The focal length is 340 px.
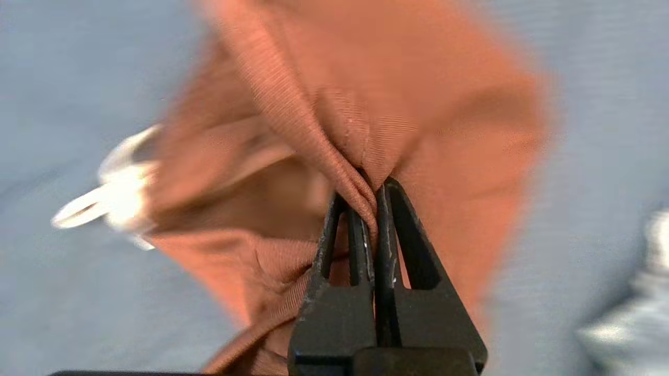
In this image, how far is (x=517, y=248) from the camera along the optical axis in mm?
228

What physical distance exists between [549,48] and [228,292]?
0.266 meters

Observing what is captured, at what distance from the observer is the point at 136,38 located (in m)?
0.216

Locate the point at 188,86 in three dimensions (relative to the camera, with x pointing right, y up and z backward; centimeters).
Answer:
(-9.3, 6.5, -21.1)

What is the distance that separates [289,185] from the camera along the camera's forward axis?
0.646 ft

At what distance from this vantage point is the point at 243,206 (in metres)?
0.198

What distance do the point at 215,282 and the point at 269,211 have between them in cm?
5.2

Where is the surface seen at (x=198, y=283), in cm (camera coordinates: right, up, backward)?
(-8.4, -5.7, -20.2)

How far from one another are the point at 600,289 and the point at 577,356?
0.048 metres

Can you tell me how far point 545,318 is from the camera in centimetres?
22.1

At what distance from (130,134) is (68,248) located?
7.9 centimetres

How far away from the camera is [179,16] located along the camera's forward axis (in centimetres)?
21.9

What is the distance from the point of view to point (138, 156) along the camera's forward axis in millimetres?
205

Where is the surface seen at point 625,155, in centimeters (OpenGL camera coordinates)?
(20.0, 2.3, -22.9)

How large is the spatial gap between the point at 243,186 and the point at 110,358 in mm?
132

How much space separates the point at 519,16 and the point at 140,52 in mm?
257

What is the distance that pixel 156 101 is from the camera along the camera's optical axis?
216 mm

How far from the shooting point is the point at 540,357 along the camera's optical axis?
219 millimetres
